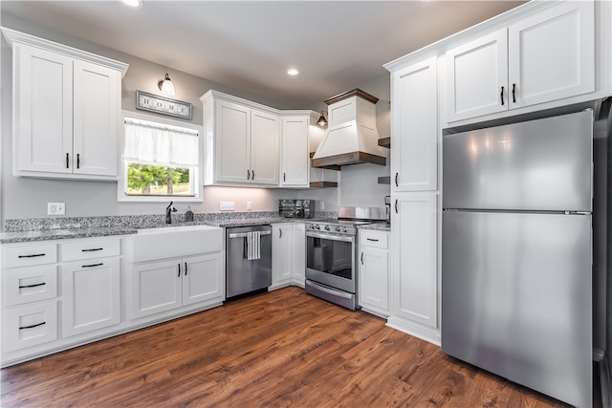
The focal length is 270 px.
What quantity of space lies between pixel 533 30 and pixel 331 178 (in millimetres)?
2720

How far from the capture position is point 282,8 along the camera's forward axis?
2.32m

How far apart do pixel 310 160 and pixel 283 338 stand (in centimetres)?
253

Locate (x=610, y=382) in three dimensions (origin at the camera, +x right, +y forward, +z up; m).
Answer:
(1.86, 1.67, -1.09)

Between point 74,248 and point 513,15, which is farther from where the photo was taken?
point 74,248

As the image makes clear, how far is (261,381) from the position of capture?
1850mm

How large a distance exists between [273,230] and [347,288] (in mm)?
1222

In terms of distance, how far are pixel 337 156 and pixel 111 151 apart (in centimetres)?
239

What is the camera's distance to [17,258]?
2.01 meters

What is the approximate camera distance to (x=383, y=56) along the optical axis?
3.15 metres

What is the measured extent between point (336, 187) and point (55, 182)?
10.6ft

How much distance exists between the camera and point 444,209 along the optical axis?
2.11 m

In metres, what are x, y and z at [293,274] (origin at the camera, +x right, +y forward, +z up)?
(-0.18, 3.88, -1.01)

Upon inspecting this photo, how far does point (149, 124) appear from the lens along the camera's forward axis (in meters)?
3.19

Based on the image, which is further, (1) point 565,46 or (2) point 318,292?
(2) point 318,292

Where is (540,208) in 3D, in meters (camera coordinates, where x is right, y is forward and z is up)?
(1.43, 1.67, -0.03)

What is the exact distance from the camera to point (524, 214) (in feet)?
5.62

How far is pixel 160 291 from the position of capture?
270 cm

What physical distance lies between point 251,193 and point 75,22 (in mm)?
2571

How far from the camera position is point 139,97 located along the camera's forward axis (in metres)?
3.09

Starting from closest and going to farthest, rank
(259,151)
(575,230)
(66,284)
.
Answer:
(575,230)
(66,284)
(259,151)

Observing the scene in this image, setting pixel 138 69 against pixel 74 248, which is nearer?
pixel 74 248

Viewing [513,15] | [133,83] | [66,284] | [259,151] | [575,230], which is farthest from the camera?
[259,151]
